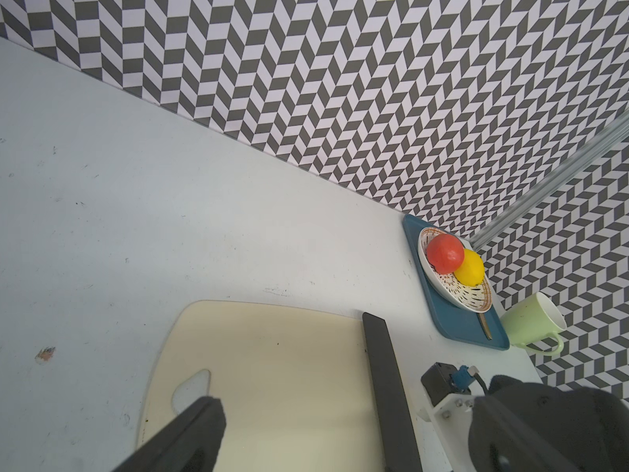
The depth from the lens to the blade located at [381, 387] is 13in.
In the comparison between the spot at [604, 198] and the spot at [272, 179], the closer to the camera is the spot at [272, 179].
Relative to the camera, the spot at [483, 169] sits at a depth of 25in.
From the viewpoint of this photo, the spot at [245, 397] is 10in away.
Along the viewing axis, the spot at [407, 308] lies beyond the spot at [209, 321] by 7in.
